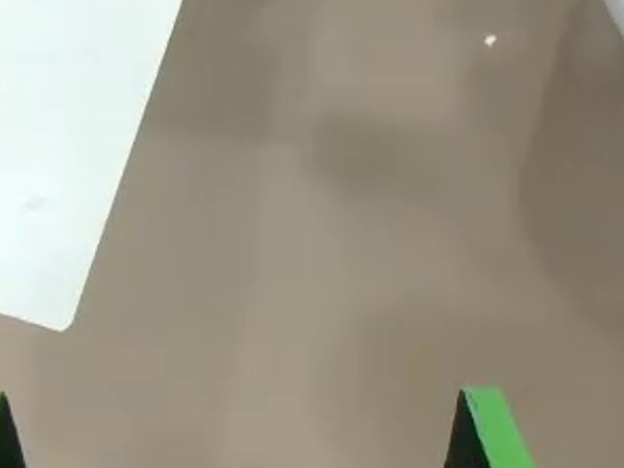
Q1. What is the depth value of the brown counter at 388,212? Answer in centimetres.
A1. It's about 40.5 cm away.

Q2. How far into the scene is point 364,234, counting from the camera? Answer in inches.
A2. Close to 16.2 in.

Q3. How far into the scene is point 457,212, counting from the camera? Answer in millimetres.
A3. Roughly 394 mm.

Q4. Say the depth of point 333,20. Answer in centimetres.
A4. 38.6 cm from the camera.

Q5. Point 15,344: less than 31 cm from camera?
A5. No

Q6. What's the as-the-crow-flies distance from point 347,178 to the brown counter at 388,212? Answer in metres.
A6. They're about 0.028 m apart.

